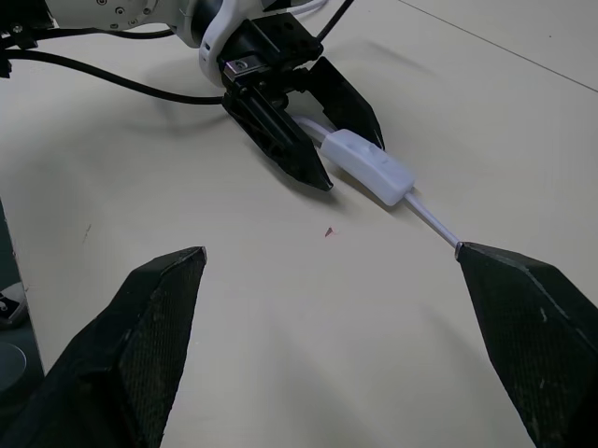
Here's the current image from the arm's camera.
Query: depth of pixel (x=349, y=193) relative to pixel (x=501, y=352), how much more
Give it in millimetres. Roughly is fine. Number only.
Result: 154
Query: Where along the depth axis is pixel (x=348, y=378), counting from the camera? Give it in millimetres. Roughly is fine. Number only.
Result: 155
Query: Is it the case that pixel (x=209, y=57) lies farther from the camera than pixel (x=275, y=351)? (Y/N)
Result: Y
